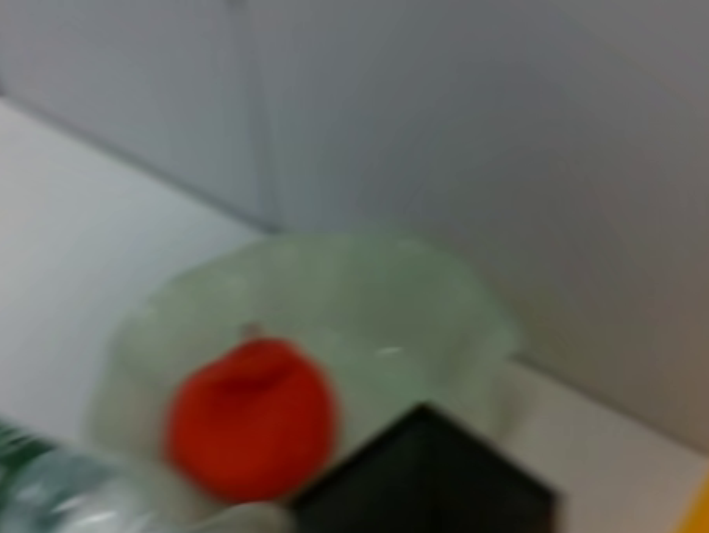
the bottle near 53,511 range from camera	420 millimetres.
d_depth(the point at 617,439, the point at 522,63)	66 millimetres.
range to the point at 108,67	729 millimetres.
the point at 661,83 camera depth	392 millimetres.
